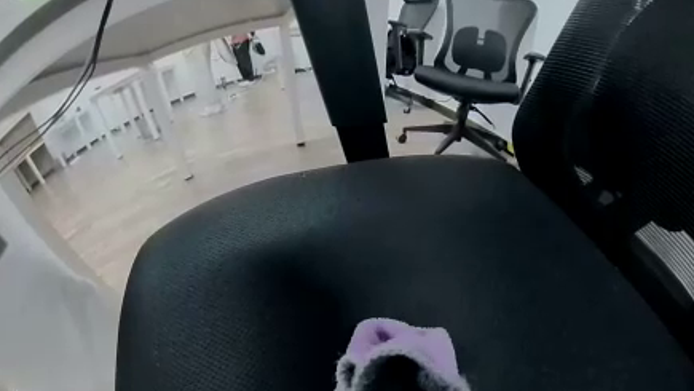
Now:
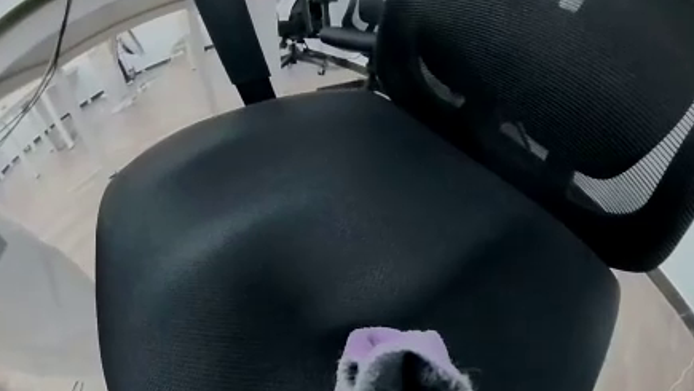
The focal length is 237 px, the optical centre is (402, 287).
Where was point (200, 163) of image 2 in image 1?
[274, 263]
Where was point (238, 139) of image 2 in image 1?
[339, 227]
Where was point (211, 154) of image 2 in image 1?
[294, 247]
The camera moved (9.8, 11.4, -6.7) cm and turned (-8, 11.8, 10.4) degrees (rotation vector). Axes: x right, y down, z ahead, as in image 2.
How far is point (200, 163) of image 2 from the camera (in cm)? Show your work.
Match in image 1: (274, 263)
Lens distortion: too large to triangulate
Depth by eye ~ 18.9 cm
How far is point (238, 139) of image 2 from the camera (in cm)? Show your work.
Match in image 1: (339, 227)
Lens distortion: too large to triangulate
Depth by eye ~ 21.2 cm
